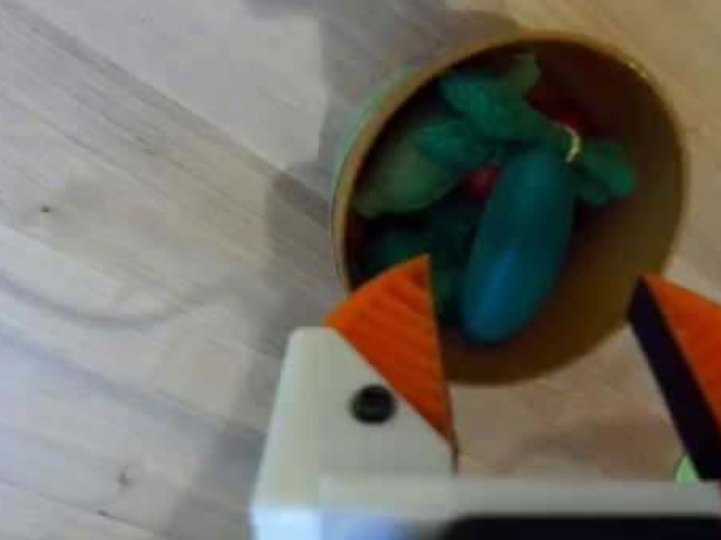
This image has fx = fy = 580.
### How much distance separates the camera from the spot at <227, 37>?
10.2 inches.

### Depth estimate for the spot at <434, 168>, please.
8.2 inches.

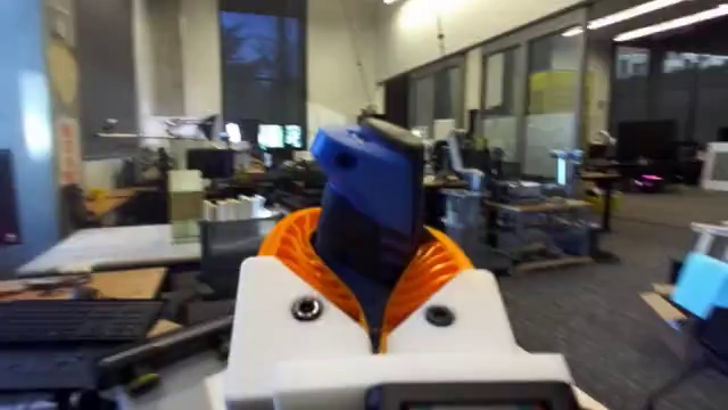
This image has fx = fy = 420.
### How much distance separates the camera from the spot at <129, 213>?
162.8 inches.

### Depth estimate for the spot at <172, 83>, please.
221.2 inches.

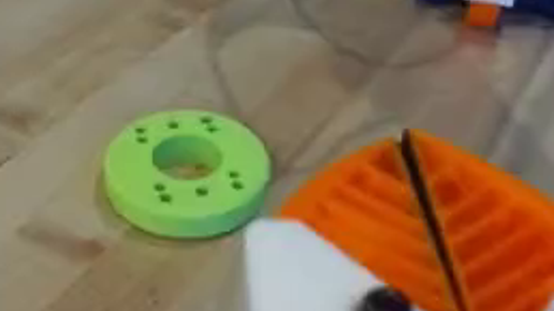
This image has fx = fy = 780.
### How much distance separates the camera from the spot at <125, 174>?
15.8 inches.

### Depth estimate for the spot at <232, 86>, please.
19.8 inches.

